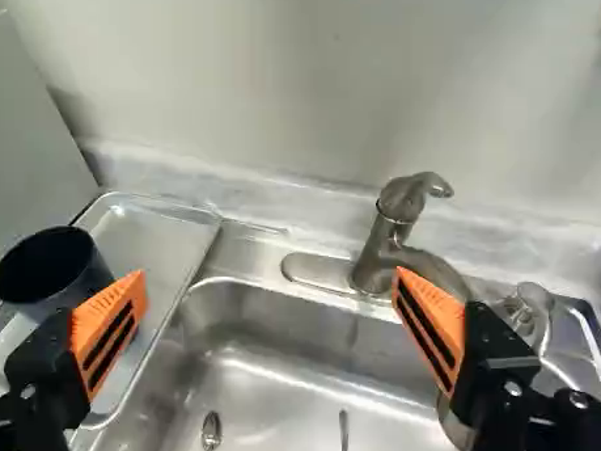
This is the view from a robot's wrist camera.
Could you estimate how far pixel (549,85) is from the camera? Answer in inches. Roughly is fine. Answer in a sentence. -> The range from the camera to pixel (549,85) is 14 in.
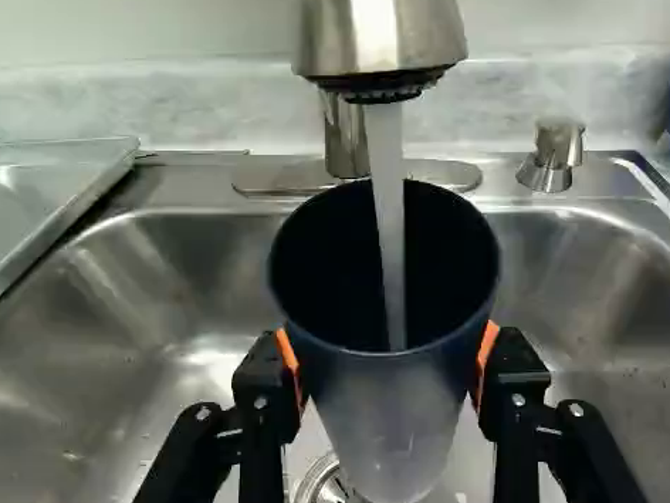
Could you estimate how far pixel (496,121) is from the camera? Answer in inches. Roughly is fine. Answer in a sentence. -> The range from the camera to pixel (496,121) is 14 in.
